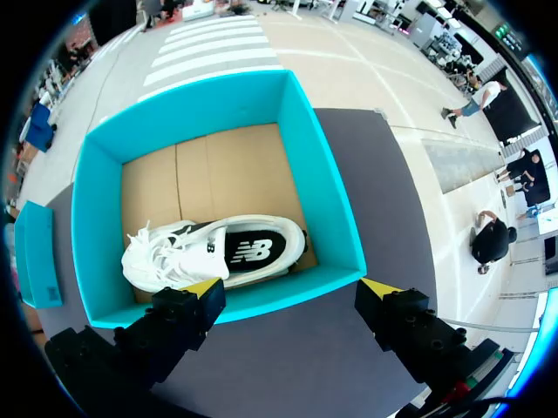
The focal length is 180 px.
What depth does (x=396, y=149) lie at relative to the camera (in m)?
0.408

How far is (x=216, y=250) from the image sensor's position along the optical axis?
17.7cm

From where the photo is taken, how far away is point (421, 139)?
1.575 meters

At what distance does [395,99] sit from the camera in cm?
163.4

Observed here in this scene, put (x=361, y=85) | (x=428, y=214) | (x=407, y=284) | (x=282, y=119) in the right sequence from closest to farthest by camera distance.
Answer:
(x=282, y=119)
(x=407, y=284)
(x=428, y=214)
(x=361, y=85)

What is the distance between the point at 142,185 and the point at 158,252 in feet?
0.578

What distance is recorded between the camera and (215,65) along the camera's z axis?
0.346m

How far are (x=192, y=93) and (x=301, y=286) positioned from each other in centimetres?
29.9

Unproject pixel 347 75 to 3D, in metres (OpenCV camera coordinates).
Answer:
(0.630, -1.562, 1.556)

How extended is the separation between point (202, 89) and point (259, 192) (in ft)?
0.643

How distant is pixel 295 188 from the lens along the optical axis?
0.323m

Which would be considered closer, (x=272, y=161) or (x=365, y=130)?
(x=272, y=161)

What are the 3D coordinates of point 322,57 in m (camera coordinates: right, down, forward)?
(0.366, -1.859, 1.568)

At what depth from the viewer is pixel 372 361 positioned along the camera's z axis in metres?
0.285

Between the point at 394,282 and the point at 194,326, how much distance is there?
38.5cm

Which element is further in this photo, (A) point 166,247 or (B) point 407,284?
(B) point 407,284

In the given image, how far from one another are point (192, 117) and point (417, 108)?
105.12 inches

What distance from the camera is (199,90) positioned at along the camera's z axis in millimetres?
196

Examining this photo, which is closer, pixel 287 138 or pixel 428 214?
pixel 287 138

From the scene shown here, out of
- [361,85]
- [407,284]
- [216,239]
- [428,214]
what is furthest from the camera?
[361,85]

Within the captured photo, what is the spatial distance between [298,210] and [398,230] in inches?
9.16

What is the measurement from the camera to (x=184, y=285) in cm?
18.4

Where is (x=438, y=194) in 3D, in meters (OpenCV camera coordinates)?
(1.516, -0.204, 1.445)
